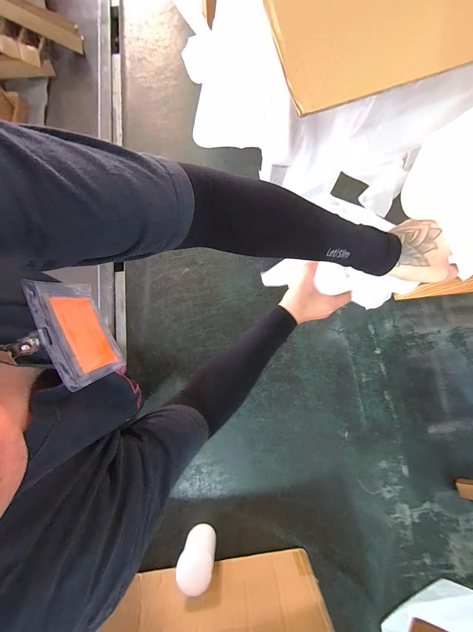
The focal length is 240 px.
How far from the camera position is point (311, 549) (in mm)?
554

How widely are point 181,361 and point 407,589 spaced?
72.9cm

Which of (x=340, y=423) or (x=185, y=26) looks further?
(x=185, y=26)

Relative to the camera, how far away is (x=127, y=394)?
0.270 metres

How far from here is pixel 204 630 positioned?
42.1cm

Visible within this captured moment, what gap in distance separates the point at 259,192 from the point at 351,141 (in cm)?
41.1

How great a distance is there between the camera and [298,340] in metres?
0.667

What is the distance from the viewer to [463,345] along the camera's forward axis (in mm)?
669

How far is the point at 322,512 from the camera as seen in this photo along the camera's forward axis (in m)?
0.579

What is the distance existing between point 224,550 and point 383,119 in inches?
38.28

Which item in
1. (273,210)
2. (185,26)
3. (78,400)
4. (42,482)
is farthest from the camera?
(185,26)

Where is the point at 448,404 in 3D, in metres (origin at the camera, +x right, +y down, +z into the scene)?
(0.564, 0.235, 0.634)

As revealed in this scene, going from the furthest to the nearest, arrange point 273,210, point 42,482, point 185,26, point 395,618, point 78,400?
point 185,26
point 395,618
point 273,210
point 78,400
point 42,482

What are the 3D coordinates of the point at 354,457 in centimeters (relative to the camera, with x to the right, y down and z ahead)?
(30.2, 35.9, 60.7)

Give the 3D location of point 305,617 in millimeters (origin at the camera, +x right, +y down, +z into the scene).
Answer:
(118, 514, 408)

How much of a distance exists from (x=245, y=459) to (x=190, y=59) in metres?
1.187

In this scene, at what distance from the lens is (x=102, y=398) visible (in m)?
0.237

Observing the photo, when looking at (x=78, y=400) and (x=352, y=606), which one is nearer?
(x=78, y=400)

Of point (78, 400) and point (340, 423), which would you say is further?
point (340, 423)

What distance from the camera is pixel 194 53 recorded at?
2.396 ft

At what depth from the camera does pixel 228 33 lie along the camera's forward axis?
69.4 centimetres

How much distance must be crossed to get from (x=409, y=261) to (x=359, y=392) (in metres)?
0.467

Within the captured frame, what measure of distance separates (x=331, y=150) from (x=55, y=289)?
576 mm
